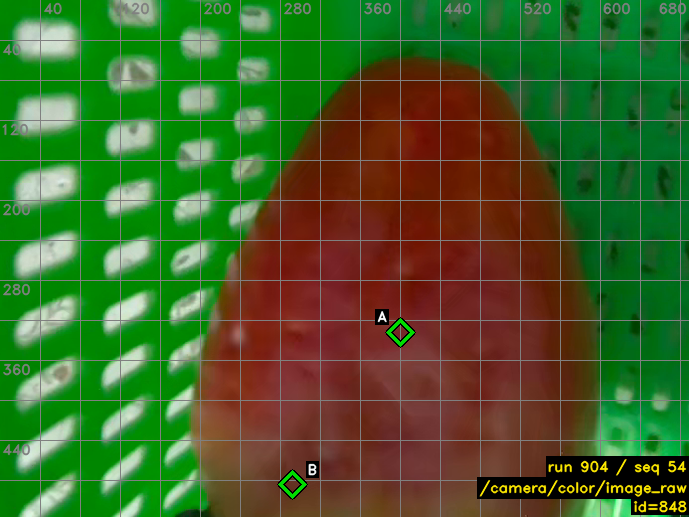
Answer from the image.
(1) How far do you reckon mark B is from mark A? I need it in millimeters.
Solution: 24 mm
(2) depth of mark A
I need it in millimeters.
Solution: 93 mm
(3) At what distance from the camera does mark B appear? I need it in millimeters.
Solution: 97 mm
